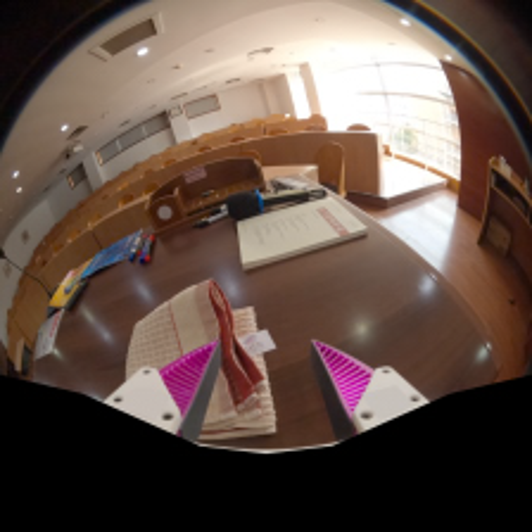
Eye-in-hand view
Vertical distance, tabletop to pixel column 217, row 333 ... 4.9 cm
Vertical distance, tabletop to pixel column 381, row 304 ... 0.0 cm
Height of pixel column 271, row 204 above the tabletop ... 1.7 cm
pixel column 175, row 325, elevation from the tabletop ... 5.6 cm
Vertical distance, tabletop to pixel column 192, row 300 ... 7.3 cm
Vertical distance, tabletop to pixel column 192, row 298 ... 7.5 cm
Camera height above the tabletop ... 24.0 cm
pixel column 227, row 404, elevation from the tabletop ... 3.5 cm
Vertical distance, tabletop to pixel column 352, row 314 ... 0.0 cm
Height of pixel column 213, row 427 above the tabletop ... 2.1 cm
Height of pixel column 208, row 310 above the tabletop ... 6.3 cm
